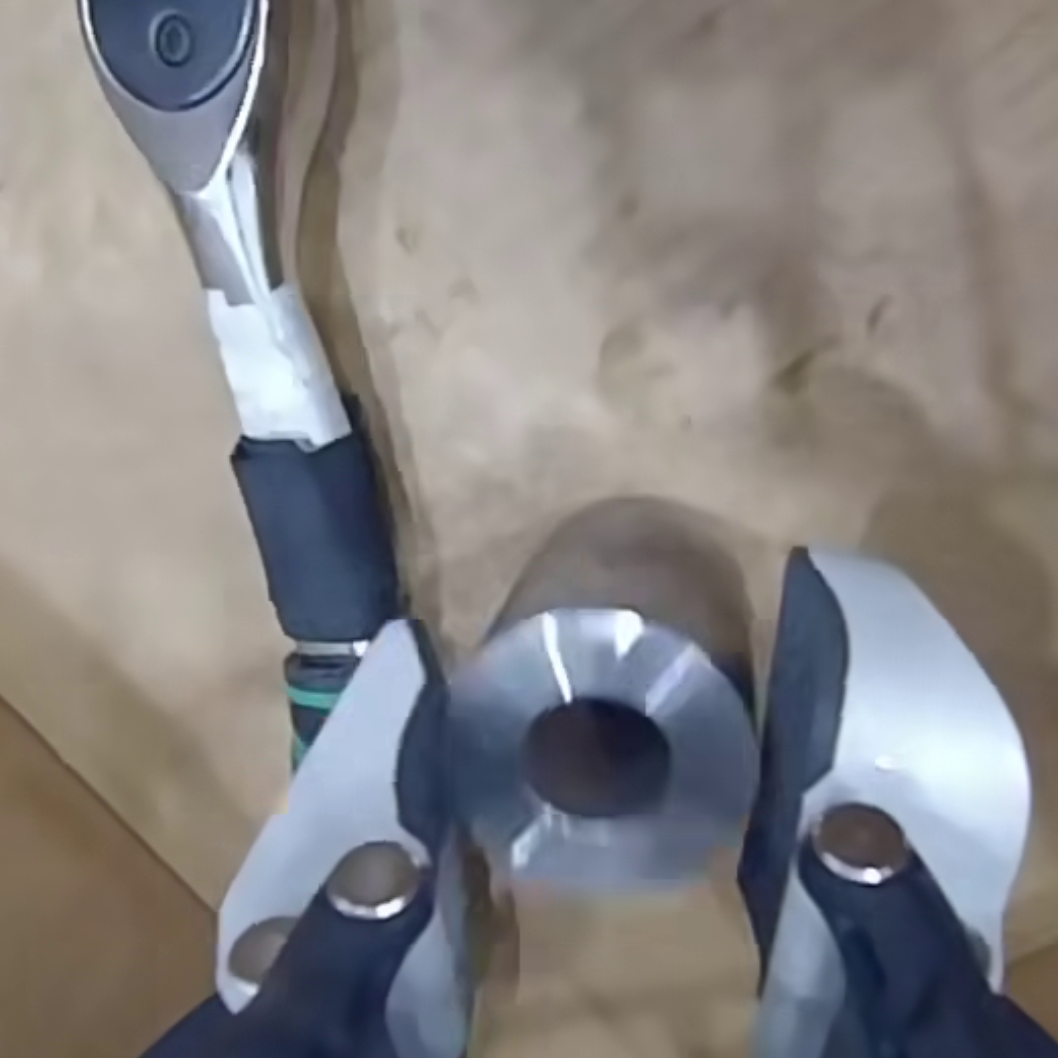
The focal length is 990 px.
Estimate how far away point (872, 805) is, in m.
0.088
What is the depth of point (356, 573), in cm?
15.3
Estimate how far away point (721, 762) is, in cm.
11.0
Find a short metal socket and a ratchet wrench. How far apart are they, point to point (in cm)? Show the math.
Short metal socket: at (598, 752), depth: about 11.3 cm
Ratchet wrench: at (167, 23), depth: about 11.7 cm
Gap across the image: about 10.3 cm
Depth gap = 11.7 - 11.3 = 0.4 cm
Straight-line distance = sqrt(gap across the image^2 + depth gap^2) = sqrt(10.3^2 + 0.4^2) = 10.3 cm
